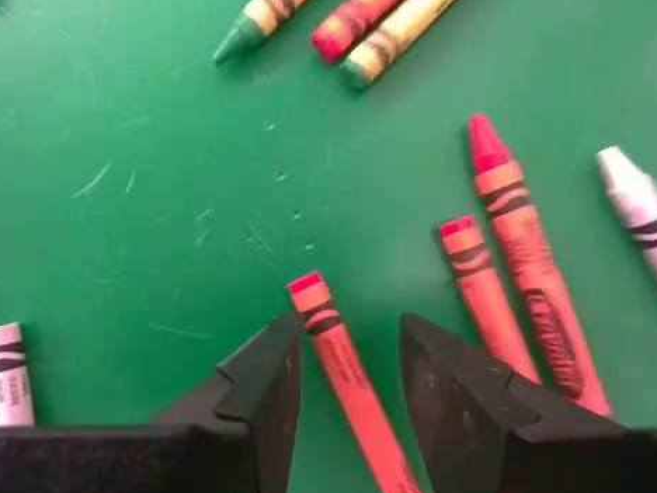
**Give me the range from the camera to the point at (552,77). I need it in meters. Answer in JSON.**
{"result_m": 0.122}

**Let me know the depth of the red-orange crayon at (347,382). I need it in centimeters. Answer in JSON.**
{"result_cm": 11.2}

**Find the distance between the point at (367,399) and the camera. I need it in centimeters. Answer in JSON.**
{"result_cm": 11.2}

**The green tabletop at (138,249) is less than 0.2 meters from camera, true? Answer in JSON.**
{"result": true}

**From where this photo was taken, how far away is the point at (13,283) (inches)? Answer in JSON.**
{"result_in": 4.5}

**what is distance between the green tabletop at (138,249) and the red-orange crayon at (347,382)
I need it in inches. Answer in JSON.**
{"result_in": 2.5}

